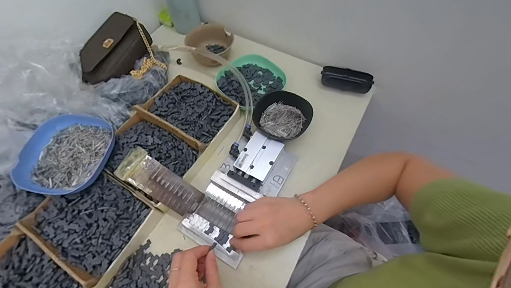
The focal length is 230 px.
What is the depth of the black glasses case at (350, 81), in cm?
52.7
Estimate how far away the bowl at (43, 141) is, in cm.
40.2
